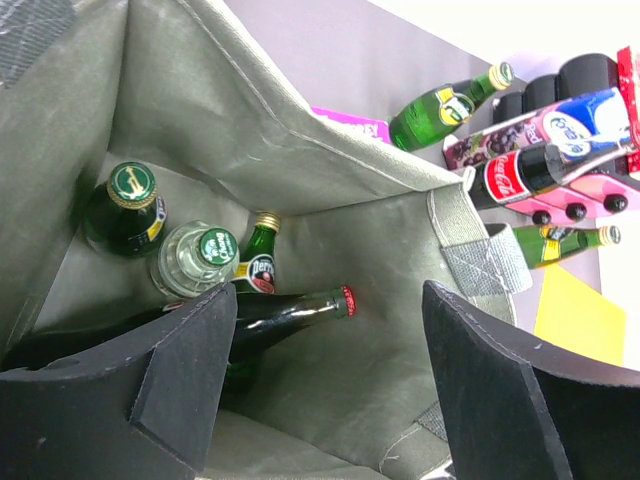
> What gripper opening do I need for the green cap located at (218, 245) (centimetres)? No need to be exact. Spell it out.
Three centimetres.
> How far would I have to move to get from the canvas bag located at (163, 84) to the Coca-Cola bottle located at (521, 174) in a straight line (centimetres)? No need to be exact. Spell it out.
Thirty-nine centimetres.
> Please tell me the depth of the green cap located at (218, 245) as seen from the camera. Answer in centimetres. No need to be exact. Spell it out.
Twenty-eight centimetres.
> Give me the depth of the Coca-Cola bottle located at (521, 174). Answer in centimetres. No need to be exact. Spell it out.
Forty-five centimetres.
